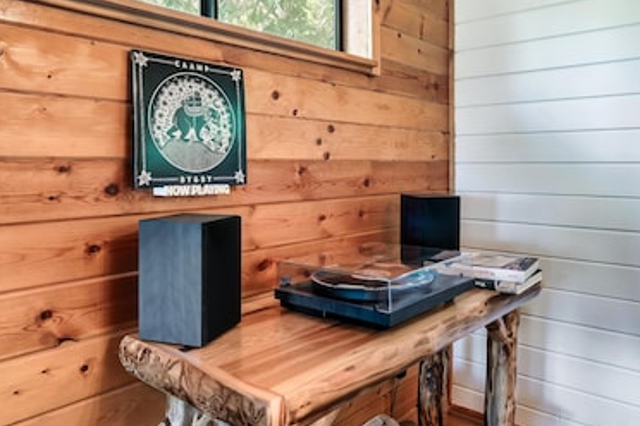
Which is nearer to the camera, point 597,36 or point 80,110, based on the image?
point 80,110

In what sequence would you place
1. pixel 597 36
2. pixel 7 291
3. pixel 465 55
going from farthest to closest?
pixel 465 55
pixel 597 36
pixel 7 291

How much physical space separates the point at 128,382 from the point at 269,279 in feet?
1.61

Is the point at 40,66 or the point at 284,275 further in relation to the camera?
the point at 284,275

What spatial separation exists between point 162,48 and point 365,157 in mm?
900

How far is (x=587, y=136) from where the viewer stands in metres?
1.96

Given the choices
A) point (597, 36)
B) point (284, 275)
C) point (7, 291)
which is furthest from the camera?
point (597, 36)

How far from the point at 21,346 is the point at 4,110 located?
490 millimetres

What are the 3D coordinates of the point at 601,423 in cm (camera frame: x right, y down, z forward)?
(113, 84, 199)

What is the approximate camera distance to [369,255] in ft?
5.32

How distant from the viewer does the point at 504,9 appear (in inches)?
84.5

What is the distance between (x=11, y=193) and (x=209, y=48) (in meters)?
0.61

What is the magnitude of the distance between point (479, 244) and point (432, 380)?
2.31 feet

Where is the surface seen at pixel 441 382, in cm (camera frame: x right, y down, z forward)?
(47, 64, 191)

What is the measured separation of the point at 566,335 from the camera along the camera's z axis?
207 cm

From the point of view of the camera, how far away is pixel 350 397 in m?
0.96

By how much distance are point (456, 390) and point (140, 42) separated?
2063 mm

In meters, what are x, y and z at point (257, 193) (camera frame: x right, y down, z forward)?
(-0.19, -0.06, 1.50)

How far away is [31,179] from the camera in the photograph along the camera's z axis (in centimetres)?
106

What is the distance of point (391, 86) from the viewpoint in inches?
79.4

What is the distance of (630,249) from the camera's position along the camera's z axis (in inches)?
74.2

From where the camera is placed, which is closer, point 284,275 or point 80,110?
point 80,110

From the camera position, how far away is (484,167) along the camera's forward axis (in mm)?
2268
